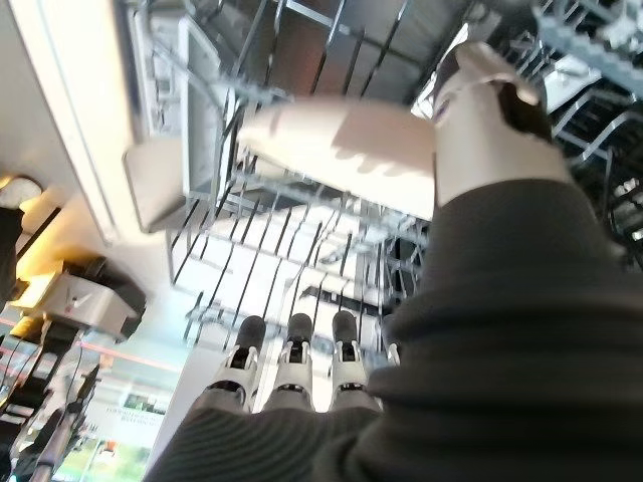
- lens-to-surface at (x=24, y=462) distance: 1.50 m.
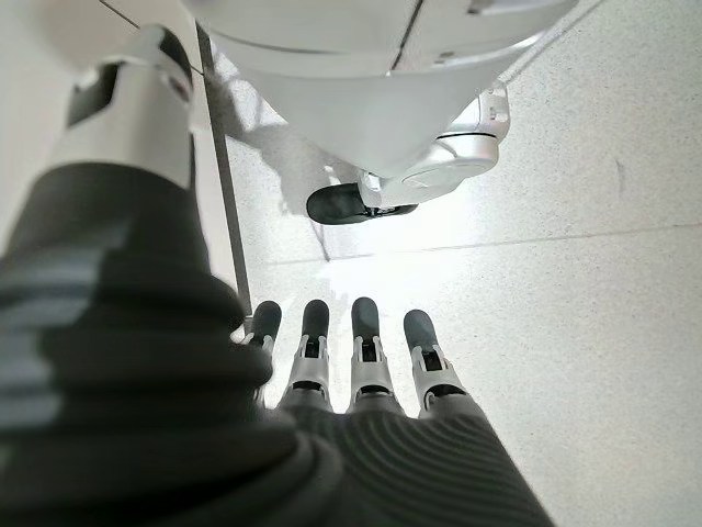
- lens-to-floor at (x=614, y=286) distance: 0.52 m.
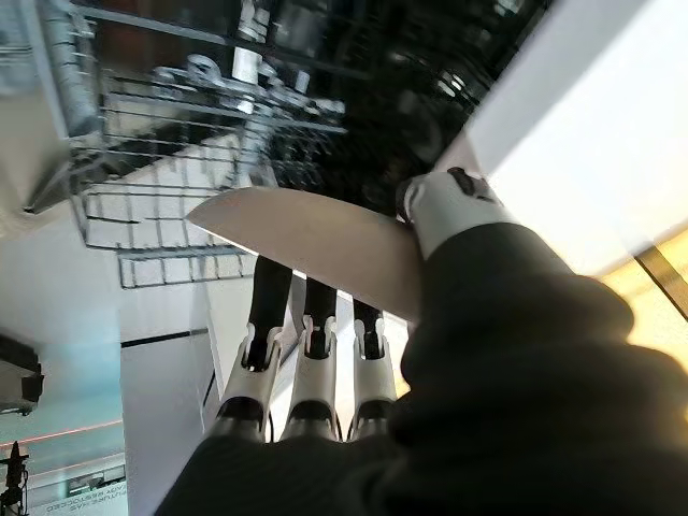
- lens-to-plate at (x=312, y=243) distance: 0.10 m.
